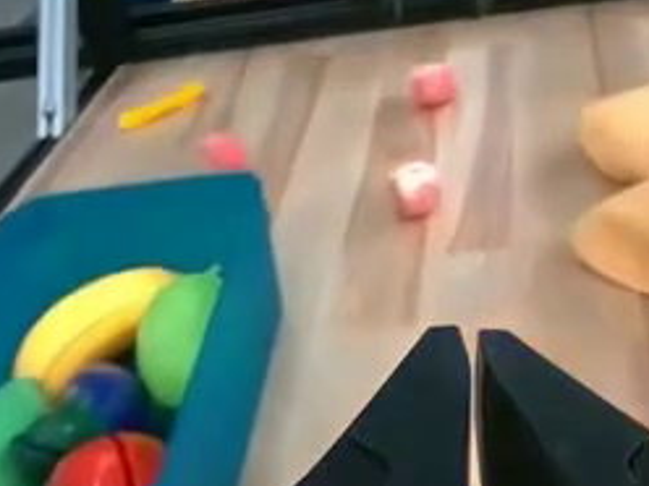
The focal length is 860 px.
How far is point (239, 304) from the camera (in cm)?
33.4
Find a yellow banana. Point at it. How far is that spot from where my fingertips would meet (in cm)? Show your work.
Where the fingertips would meet: at (491, 365), depth ≈ 10.9 cm
Yellow banana: at (87, 320), depth ≈ 36.7 cm
Forward = object depth − fingertip depth = 36.7 − 10.9 = 25.8 cm
Right of the fingertips ≈ -14.9 cm
Down from the fingertips ≈ 2.5 cm
Total distance = √(forward² + right² + down²) = √(25.8² + (-14.9)² + 2.5²) = 29.9 cm
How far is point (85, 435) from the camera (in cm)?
29.3
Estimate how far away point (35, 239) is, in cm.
39.8
